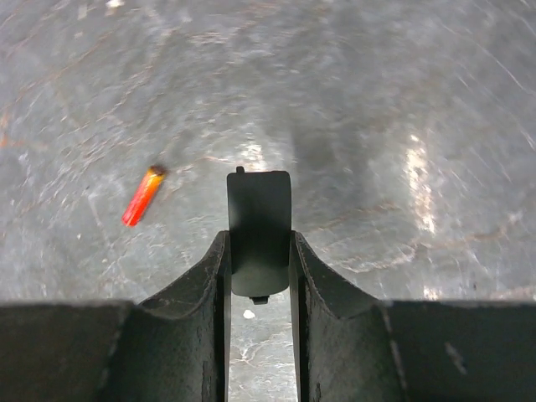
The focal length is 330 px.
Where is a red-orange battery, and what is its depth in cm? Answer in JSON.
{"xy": [153, 177], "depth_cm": 19.6}
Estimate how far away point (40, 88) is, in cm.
21.5
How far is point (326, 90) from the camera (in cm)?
16.6
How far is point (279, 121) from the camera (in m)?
0.176
